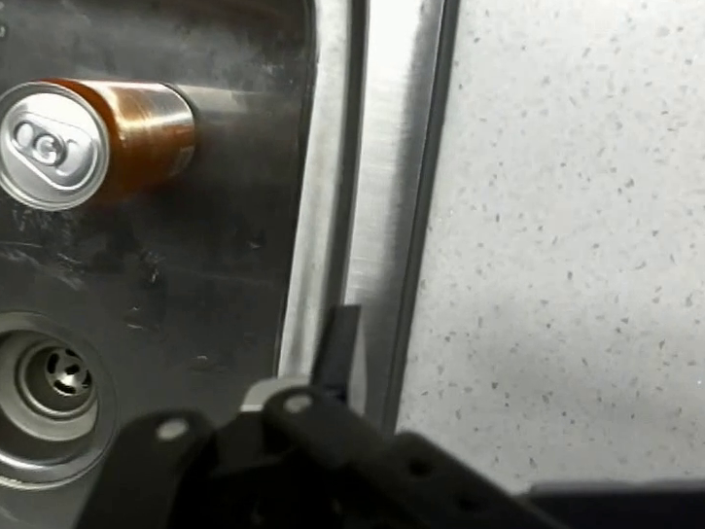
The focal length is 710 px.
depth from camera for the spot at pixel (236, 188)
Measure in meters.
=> 0.39 meters
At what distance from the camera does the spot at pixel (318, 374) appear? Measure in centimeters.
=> 13 centimeters
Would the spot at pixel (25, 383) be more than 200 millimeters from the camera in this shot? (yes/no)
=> Yes
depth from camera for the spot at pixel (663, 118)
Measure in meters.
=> 0.26 meters
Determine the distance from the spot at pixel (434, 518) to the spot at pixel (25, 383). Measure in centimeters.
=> 43 centimeters
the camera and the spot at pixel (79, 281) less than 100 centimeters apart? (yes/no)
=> Yes
